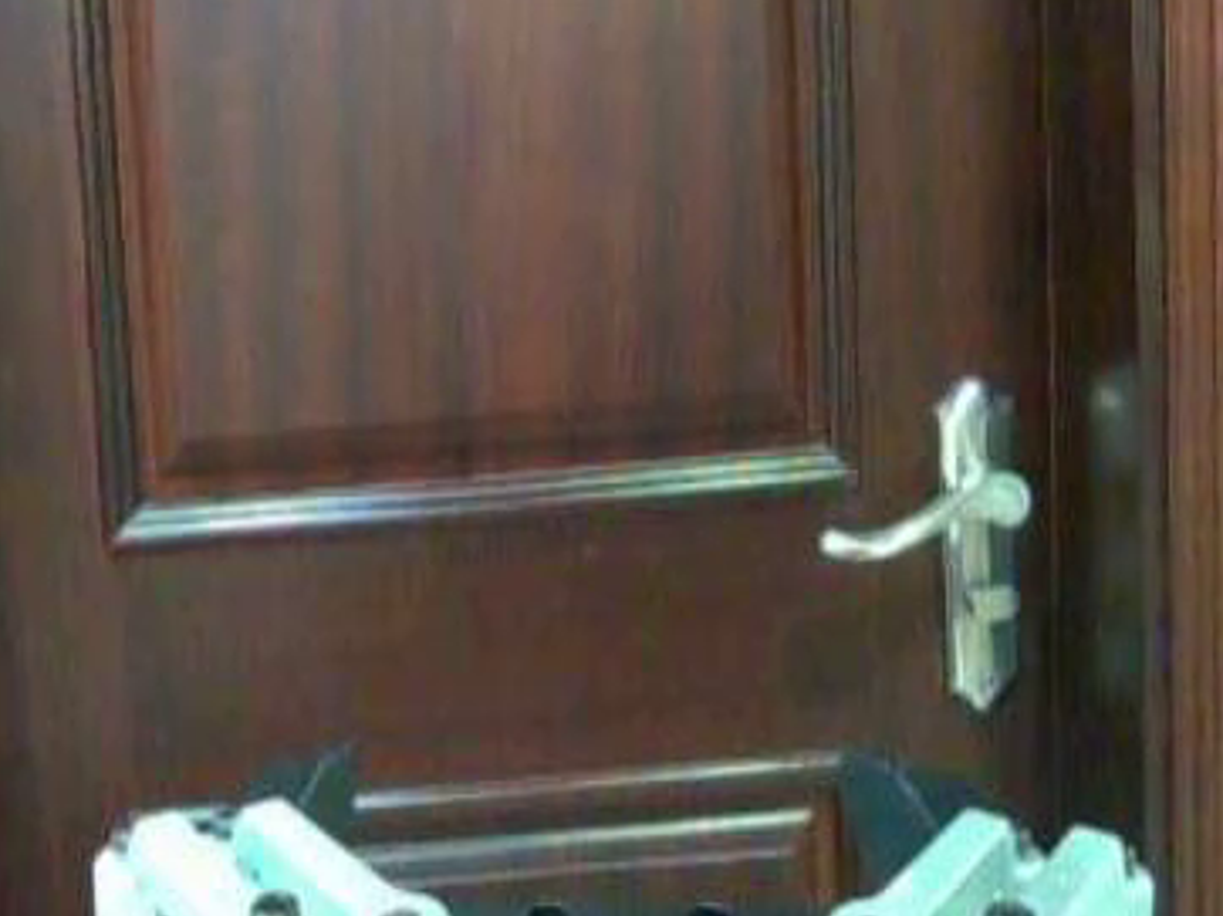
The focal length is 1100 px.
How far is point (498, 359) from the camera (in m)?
0.641
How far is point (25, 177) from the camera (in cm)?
63.0
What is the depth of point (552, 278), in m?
0.638
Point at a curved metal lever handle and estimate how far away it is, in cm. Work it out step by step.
Pixel: (994, 495)
Edge pixels: (821, 547), (1029, 490)
Size in the image = √((1029 - 821)² + (547 - 490)²) = 216 px
Real size ≈ 11.6 cm
Depth = focal length × real size / size in the image = 1100 × 11.6 / 216 = 59.1 cm
